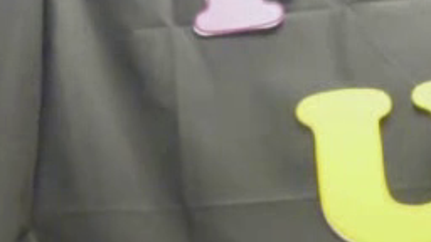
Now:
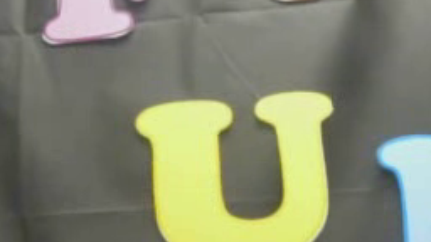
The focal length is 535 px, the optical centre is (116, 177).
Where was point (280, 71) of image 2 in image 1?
[430, 59]
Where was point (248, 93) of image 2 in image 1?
[403, 80]
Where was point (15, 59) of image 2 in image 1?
[168, 51]
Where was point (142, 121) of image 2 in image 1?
[302, 110]
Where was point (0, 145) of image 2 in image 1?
[163, 136]
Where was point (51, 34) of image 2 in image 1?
[202, 26]
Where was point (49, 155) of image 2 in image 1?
[214, 145]
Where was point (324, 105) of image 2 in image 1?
out of view
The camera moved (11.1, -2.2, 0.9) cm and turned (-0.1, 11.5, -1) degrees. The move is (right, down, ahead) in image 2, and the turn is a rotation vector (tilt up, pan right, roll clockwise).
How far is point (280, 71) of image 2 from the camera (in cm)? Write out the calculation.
Match in image 1: (430, 59)
Lens distortion: too large to triangulate
Estimated depth ~ 97.5 cm
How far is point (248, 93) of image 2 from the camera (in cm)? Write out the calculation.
Match in image 1: (403, 80)
Lens distortion: too large to triangulate
Estimated depth ~ 97.7 cm
